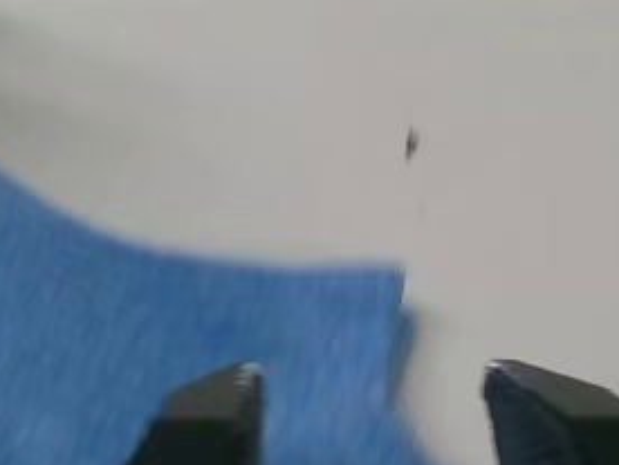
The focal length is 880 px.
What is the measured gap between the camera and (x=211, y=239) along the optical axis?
16.8 centimetres

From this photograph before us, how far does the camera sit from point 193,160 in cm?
18.3

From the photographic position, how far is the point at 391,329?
0.484 ft

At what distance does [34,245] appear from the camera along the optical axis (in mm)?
166

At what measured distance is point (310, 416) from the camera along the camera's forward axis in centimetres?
13.5

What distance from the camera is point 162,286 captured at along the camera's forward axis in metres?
0.16

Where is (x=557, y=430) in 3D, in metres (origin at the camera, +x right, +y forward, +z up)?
(0.022, 0.078, -0.018)

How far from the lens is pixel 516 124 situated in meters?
0.19

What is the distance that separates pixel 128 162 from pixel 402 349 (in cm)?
7.2

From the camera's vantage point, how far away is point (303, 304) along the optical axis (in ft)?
0.50

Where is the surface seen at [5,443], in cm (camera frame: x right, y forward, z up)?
(-4.9, 13.8, -3.4)

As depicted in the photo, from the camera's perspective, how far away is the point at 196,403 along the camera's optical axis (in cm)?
8.2

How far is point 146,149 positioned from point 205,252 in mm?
33

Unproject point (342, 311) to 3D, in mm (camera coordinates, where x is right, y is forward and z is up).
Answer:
(5, 151, -14)

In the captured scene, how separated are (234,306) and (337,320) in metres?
0.02
